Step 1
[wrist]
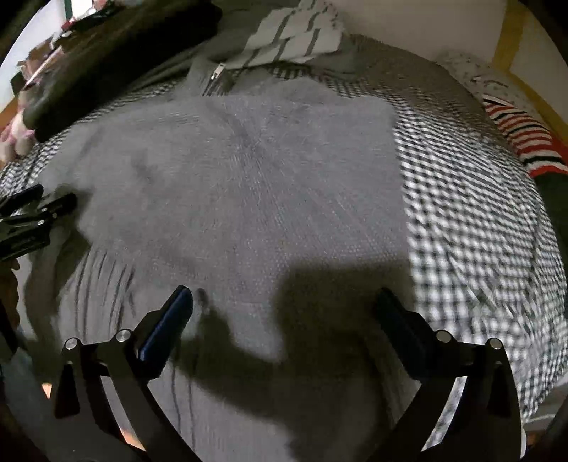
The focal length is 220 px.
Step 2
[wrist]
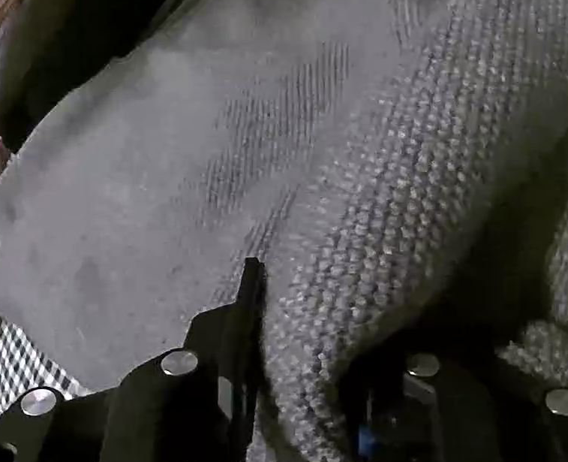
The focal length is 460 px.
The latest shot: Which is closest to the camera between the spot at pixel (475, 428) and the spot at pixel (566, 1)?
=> The spot at pixel (475, 428).
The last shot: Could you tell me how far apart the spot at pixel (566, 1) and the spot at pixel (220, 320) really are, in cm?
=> About 12.2 centimetres.
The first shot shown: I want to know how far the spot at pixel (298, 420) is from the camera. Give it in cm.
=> About 8.4 centimetres.
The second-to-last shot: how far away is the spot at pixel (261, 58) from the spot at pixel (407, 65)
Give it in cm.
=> About 43.3 centimetres.
